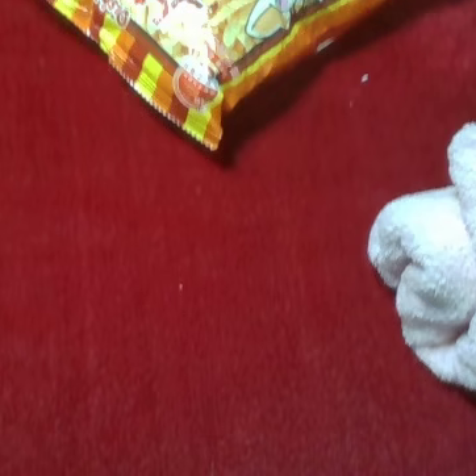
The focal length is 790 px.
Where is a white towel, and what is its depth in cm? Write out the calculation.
Location: (468, 249)
Edges: (464, 128), (464, 385)
Apparent span = 385 - 128 = 257 px
True span ≈ 10.7 cm
Depth = focal length × true span / apparent span = 790 × 10.7 / 257 = 32.9 cm
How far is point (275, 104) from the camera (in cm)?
42.0
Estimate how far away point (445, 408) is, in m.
0.35
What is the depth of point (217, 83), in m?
0.38
